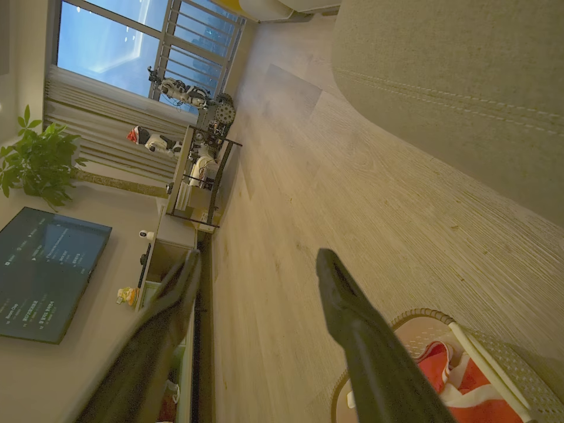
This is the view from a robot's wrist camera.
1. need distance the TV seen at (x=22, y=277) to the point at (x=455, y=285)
2.48m.
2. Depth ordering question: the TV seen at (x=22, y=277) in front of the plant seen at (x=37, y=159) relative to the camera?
Yep.
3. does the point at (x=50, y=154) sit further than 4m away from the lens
Nope.
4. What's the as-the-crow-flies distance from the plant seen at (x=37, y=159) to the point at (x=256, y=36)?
2.59m.
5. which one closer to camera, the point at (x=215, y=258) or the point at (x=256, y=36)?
The point at (x=215, y=258).
